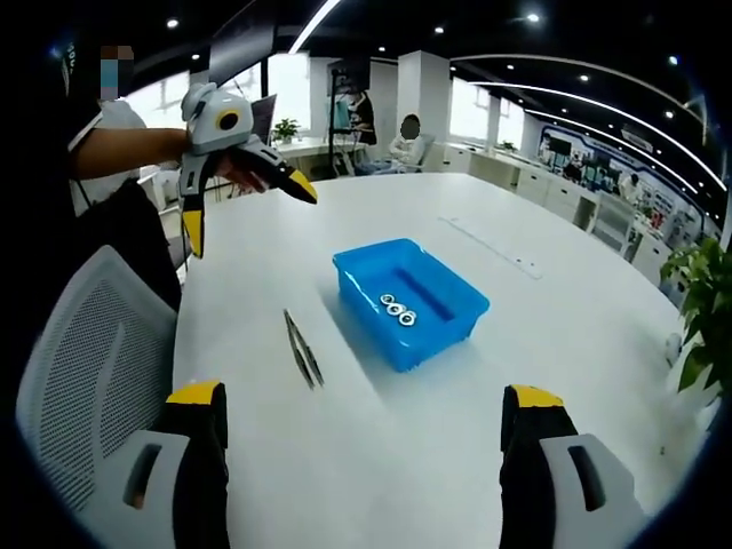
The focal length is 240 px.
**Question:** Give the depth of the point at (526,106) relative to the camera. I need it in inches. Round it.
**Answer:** 152

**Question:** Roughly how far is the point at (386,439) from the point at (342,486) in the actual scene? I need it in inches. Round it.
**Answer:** 2

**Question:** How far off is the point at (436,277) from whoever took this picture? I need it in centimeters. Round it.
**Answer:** 31

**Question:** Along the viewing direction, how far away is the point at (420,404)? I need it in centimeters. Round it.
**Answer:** 20

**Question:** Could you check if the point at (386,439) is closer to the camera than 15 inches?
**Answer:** yes

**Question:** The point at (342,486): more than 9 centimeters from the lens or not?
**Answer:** yes

